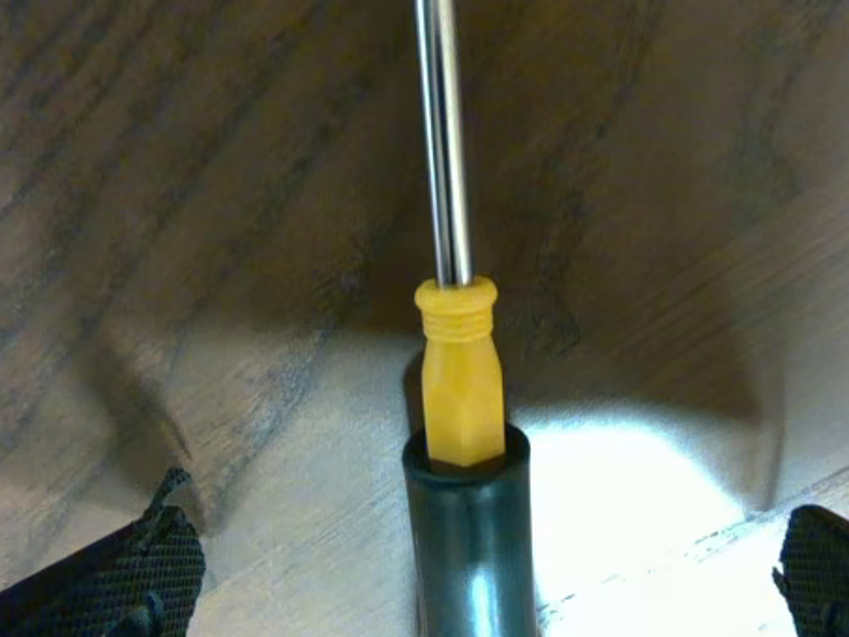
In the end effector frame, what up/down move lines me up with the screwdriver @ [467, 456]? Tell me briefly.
2.3 centimetres up relative to the gripper axis.
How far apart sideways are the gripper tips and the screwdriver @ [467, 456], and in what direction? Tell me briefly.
Around 0.2 centimetres left.
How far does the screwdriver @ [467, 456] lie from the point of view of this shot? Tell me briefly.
8.1 centimetres from the camera.
